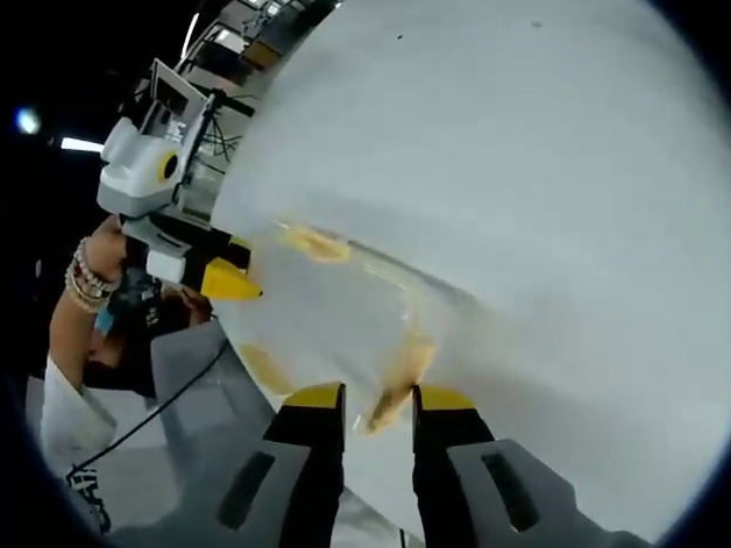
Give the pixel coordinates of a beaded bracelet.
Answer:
[73, 286]

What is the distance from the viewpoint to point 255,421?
0.288 m

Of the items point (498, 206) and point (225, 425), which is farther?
point (225, 425)

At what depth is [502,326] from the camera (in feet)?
0.479

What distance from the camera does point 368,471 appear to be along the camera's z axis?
187 mm

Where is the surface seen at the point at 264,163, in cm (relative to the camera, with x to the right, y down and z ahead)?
(-19.4, -21.2, 41.0)

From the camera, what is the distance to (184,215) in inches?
7.70

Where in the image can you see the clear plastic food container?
(331, 326)

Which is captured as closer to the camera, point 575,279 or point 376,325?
point 575,279

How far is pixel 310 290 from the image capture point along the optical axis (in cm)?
26.6

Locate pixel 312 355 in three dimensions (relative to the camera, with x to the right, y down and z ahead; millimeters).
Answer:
(-57, 88, 251)

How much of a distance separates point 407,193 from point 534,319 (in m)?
0.146

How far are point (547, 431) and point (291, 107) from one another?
60.2 cm

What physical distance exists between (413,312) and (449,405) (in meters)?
0.105

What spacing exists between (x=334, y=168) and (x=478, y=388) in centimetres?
27.1

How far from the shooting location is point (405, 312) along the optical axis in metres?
0.193

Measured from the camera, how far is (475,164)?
171 millimetres

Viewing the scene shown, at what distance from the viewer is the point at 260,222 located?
371 millimetres

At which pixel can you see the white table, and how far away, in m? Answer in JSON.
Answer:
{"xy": [517, 169], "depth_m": 0.150}

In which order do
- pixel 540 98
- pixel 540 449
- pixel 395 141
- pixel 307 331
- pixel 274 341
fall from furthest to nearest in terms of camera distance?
pixel 274 341 → pixel 307 331 → pixel 395 141 → pixel 540 98 → pixel 540 449

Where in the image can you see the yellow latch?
(395, 384)
